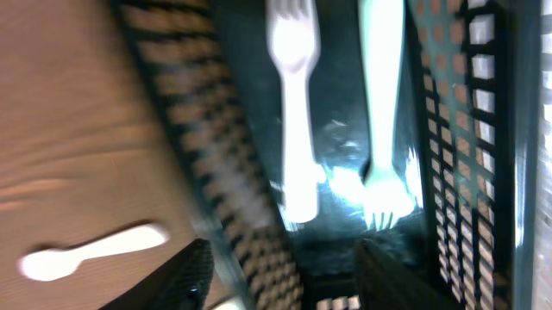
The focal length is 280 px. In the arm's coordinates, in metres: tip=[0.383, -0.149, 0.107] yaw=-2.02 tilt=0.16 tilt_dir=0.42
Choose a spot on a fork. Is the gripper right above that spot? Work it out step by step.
Fork: at (291, 21)
Where the gripper would land: (296, 151)
Offset right in the image ≈ -0.006 m
Offset up in the image ≈ 0.083 m
Image right, in the arm's axes = (cos(yaw), sin(yaw)) = (cos(-2.02), sin(-2.02)) = (-0.434, -0.901)
Image up, in the arm's axes = (-sin(yaw), cos(yaw)) = (0.901, -0.434)
Move = offset right × image right + offset up × image up = -0.006 × (-0.434, -0.901) + 0.083 × (0.901, -0.434) = (0.077, -0.031) m
Target = tip + move = (0.383, -0.149) + (0.077, -0.031) = (0.460, -0.180) m
Length of the move = √(0.077² + (-0.031)²) = 0.083 m
Lined up (within 0.02 m)? 0.083 ≥ 0.02, so no
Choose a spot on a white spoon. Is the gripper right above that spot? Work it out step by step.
White spoon: at (50, 263)
Where the gripper would land: (296, 151)
Offset right in the image ≈ -0.250 m
Offset up in the image ≈ -0.143 m
Image right, in the arm's axes = (cos(yaw), sin(yaw)) = (cos(-2.02), sin(-2.02)) = (-0.434, -0.901)
Image up, in the arm's axes = (-sin(yaw), cos(yaw)) = (0.901, -0.434)
Move = offset right × image right + offset up × image up = -0.250 × (-0.434, -0.901) + (-0.143) × (0.901, -0.434) = (-0.020, 0.287) m
Target = tip + move = (0.383, -0.149) + (-0.020, 0.287) = (0.363, 0.138) m
Length of the move = √((-0.020)² + 0.287²) = 0.288 m
Lined up (within 0.02 m)? 0.288 ≥ 0.02, so no
